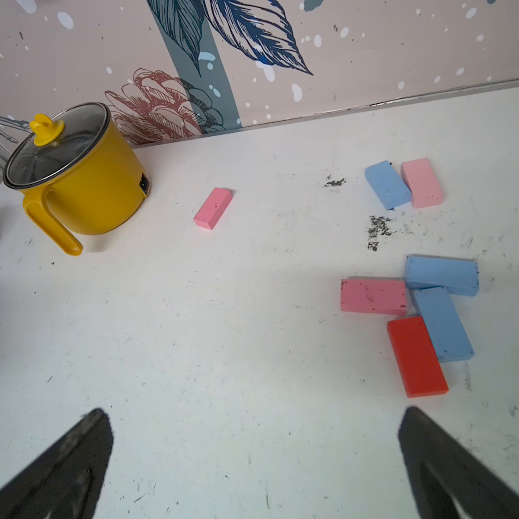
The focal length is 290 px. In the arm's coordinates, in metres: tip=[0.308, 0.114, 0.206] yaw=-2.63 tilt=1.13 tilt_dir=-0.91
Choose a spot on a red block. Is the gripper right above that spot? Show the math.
Red block: pixel (418, 357)
Where the gripper would land: (323, 465)
Error right in the image: about 0.091 m
Error up in the image: about 0.070 m
Image right, in the arm's axes = (cos(yaw), sin(yaw)) = (cos(-2.63), sin(-2.63)) = (-0.872, -0.490)
Image up, in the arm's axes = (-sin(yaw), cos(yaw)) = (0.490, -0.872)
Move = error right * image right + error up * image up = 0.091 * (-0.872, -0.490) + 0.070 * (0.490, -0.872) = (-0.045, -0.106) m
Goal = tip + move = (0.308, 0.114) + (-0.045, -0.106) = (0.263, 0.008) m
Distance to move = sqrt((-0.045)^2 + (-0.106)^2) = 0.115 m
Lined up (within 0.02 m)? 0.115 >= 0.02, so no
